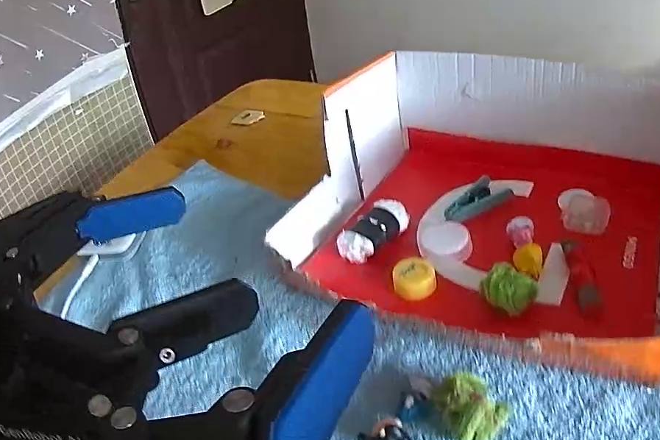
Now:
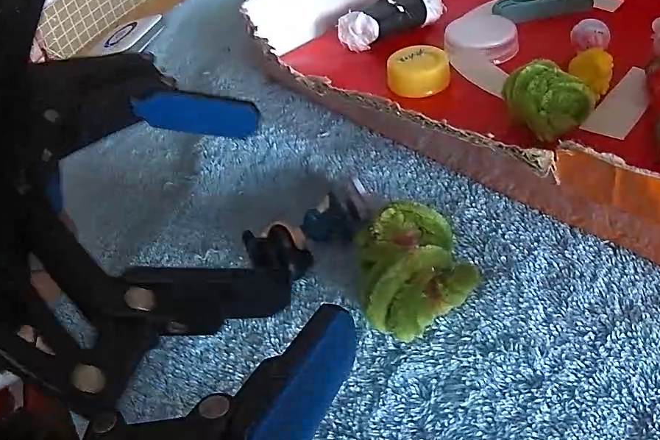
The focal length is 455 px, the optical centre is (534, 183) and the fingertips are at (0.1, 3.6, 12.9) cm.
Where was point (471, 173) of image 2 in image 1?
[472, 344]
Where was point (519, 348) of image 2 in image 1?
[536, 437]
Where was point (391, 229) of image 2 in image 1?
[465, 392]
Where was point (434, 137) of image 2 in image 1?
[445, 332]
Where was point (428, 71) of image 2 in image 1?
[424, 280]
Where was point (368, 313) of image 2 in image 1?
out of view
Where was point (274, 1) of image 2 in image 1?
[284, 230]
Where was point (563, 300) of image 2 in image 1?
[551, 406]
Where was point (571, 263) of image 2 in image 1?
[549, 385]
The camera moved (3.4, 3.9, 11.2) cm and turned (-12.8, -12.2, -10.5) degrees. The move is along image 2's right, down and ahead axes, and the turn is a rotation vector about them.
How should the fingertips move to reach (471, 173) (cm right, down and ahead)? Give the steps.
Same point in image 1: (472, 344)
Lens distortion: too large to triangulate
Depth ≈ 16.8 cm
Right of the camera = (x - centre x) * depth / focal length = (471 - 534) * 16.8 / 455 = -2.3 cm
Down from the camera = (y - centre y) * depth / focal length = (173 - 183) * 16.8 / 455 = -0.4 cm
Offset = (right, down, depth) - fingertips = (-2.3, -0.4, 16.8) - (0.1, 3.6, 12.9) = (-2.4, -4.0, 3.9) cm
Would the fingertips close on that exact spot? no
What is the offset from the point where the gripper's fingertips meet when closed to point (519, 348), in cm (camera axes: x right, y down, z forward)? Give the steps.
Same point in image 1: (536, 437)
Lens distortion: too large to triangulate
Depth ≈ 13.2 cm
Right of the camera ≈ -0.5 cm
Down from the camera ≈ 5.0 cm
Offset = (right, down, depth) - fingertips = (-0.5, 5.0, 13.2) - (0.1, 3.6, 12.9) = (-0.6, 1.4, 0.3) cm
Would the fingertips close on that exact spot? maybe
